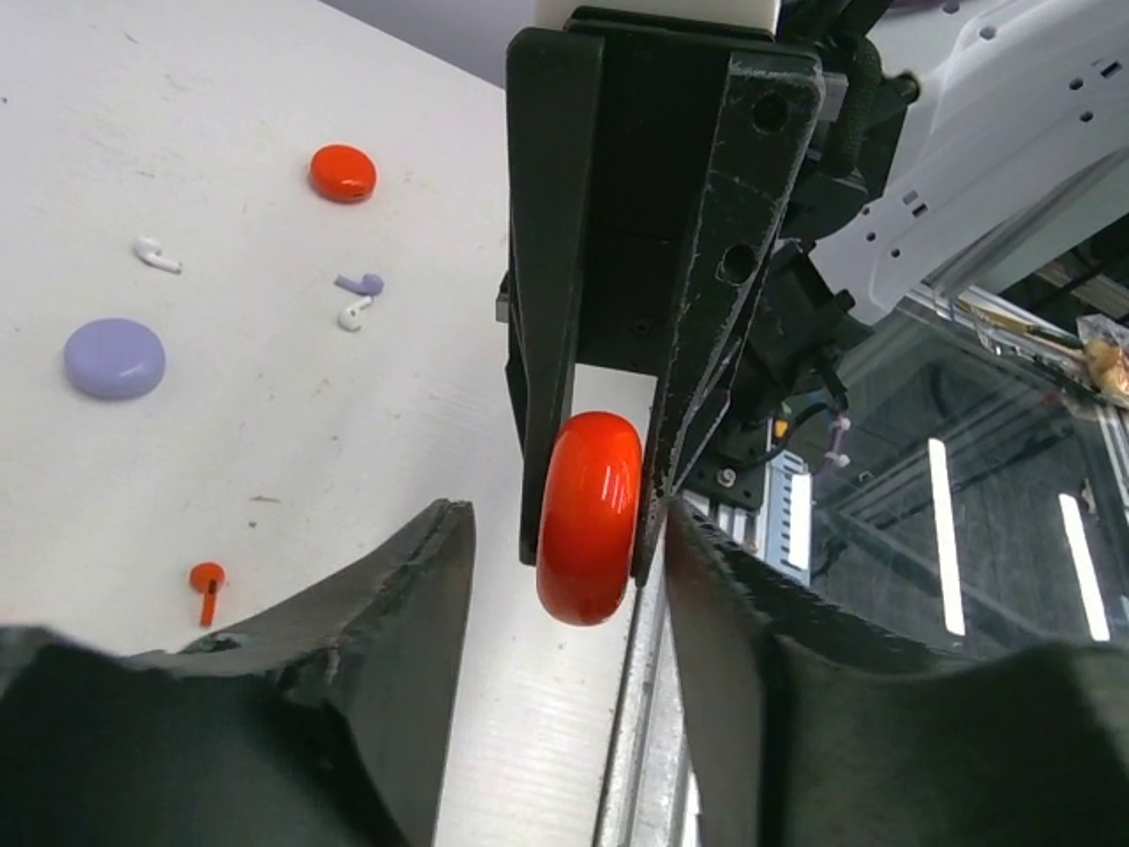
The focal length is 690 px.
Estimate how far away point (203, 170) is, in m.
0.50
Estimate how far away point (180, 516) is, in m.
0.38
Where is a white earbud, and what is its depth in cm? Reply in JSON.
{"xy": [147, 247], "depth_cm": 44.4}
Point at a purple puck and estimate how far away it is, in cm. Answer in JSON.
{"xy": [112, 357], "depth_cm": 38.8}
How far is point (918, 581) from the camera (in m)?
0.55
